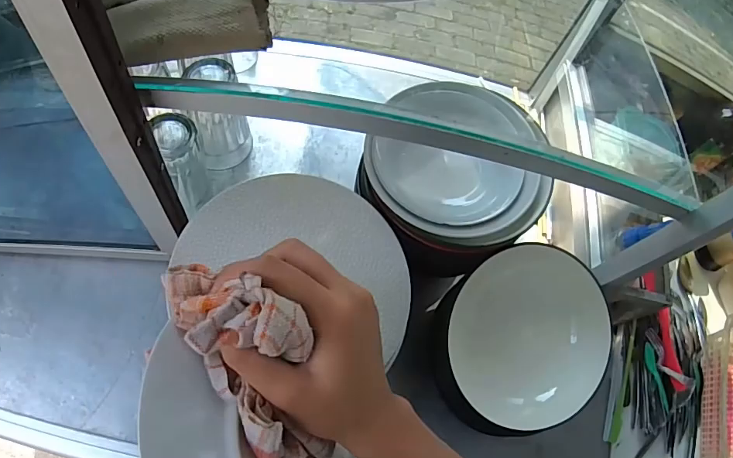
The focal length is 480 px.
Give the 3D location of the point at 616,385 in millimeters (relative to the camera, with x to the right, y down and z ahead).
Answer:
(332, 186, 535)

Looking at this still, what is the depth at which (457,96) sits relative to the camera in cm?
45.3

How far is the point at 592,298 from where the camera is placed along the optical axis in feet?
1.48

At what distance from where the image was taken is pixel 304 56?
64.6 cm

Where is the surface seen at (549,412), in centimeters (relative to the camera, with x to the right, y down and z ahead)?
(18.6, 17.1, 42.1)

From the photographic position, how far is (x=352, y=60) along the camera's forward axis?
67.2 cm

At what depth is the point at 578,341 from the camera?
440 millimetres

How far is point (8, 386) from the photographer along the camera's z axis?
1.331ft

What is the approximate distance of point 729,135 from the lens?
1.907 ft

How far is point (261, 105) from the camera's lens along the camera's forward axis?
289 mm

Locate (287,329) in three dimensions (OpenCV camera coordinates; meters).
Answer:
(-0.033, 0.043, 0.197)

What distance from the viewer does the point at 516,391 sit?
42.8 centimetres
